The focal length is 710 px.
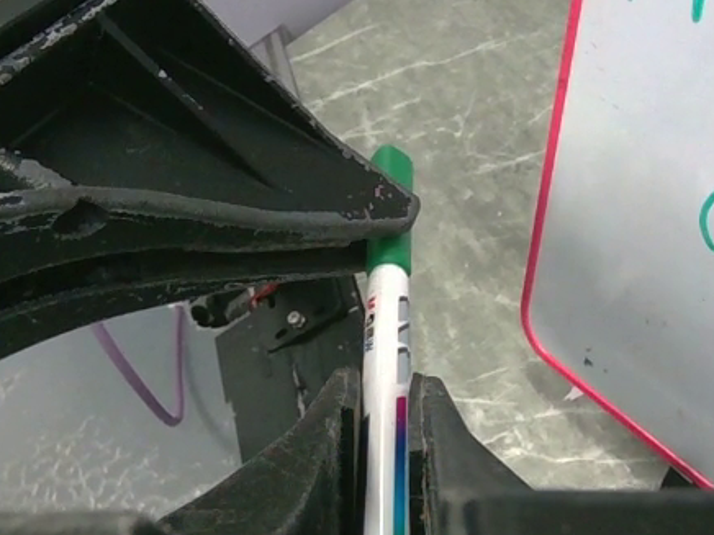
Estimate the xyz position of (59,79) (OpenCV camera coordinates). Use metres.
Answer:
(-0.056, -0.035, 0.140)

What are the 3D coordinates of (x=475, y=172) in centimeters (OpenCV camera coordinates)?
(9.0, -7.1, 53.2)

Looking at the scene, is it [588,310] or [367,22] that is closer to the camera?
[588,310]

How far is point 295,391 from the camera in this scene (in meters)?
0.509

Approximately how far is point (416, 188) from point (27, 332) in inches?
17.05

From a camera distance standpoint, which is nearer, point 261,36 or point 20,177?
point 20,177

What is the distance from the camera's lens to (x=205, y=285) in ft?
0.530

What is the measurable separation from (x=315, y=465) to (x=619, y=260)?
265 millimetres

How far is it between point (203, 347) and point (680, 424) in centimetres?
38.3

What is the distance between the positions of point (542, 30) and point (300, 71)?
259mm

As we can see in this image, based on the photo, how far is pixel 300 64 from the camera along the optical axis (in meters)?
0.735

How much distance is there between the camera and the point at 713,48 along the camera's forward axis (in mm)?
255

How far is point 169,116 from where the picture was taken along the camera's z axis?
0.506ft

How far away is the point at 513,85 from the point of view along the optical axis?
21.97 inches

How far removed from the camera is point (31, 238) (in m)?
0.121

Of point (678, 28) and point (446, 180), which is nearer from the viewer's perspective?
point (678, 28)

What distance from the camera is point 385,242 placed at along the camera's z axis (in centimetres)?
17.2

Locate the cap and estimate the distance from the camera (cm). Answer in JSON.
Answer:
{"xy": [390, 249], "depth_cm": 17.1}
